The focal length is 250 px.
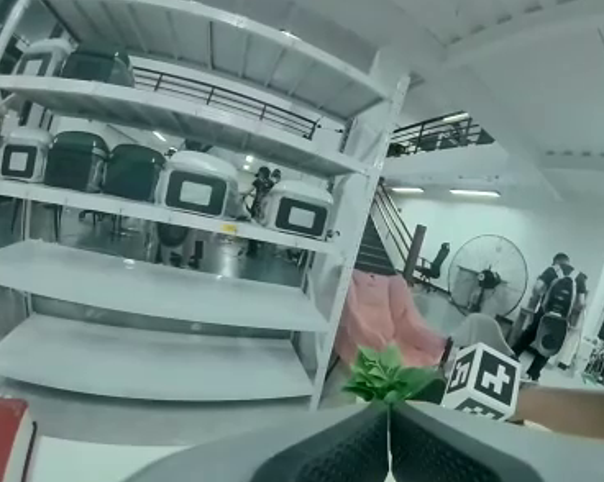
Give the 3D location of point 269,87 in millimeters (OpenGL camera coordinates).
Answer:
(-248, 976, -1566)

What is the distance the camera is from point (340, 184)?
5.313 ft

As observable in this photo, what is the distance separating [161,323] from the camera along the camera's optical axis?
1715mm

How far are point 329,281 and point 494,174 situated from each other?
3.916 metres

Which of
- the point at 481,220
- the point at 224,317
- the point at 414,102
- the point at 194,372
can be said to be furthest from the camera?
the point at 414,102

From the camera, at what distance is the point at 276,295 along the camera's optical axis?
157.4 cm

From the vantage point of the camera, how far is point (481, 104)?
6.309ft

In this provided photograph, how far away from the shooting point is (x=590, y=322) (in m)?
1.897

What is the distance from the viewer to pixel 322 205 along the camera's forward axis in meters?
1.217

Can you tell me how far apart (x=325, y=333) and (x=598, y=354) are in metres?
3.971

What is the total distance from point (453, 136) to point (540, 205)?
2.449 m

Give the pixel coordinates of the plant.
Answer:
[381,379]

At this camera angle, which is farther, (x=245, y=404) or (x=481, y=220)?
(x=481, y=220)

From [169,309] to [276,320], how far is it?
1.630 feet

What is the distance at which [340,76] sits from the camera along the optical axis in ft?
3.809

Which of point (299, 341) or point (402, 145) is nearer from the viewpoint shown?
point (299, 341)

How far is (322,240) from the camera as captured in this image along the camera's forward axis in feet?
4.084

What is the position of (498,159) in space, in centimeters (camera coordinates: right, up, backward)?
(287.6, 140.4, -299.5)
